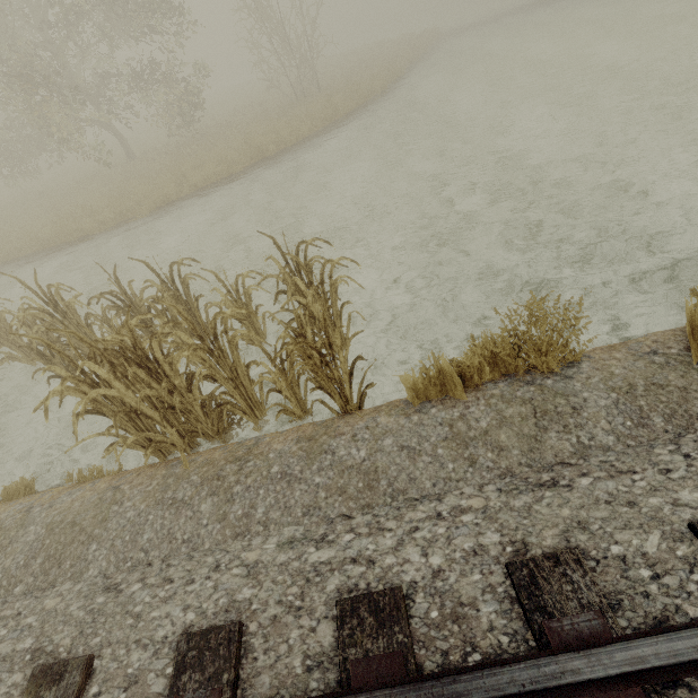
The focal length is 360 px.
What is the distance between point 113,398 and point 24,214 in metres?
19.6

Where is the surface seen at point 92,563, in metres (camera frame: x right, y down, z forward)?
(-2.07, 1.73, 2.92)

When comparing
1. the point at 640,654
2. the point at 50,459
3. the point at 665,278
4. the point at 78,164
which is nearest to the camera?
the point at 640,654

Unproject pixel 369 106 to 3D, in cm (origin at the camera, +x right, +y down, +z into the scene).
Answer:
(97, -1111, 1673)

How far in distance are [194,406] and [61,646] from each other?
214 cm

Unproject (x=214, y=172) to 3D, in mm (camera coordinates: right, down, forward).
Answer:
(-5250, -6881, 14241)

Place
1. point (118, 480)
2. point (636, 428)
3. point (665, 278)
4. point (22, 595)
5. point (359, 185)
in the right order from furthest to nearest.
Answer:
point (359, 185) → point (665, 278) → point (118, 480) → point (22, 595) → point (636, 428)

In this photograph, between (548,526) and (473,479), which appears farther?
(473,479)

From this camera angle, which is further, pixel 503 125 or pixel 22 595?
pixel 503 125

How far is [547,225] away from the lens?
20.1ft

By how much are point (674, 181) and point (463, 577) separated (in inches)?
297

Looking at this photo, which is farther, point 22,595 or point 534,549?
point 22,595

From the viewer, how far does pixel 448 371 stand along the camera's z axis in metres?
3.15

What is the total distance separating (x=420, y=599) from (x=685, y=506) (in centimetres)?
158

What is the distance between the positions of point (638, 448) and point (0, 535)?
5.41m

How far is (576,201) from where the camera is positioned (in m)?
6.44

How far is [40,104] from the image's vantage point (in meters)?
13.6

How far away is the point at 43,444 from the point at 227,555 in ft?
15.2

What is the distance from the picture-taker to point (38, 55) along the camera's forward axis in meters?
13.6

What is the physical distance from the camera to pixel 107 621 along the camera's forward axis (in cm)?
240

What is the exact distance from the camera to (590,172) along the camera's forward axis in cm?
708

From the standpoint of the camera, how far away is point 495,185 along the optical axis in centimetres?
773

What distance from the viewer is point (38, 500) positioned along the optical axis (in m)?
3.79
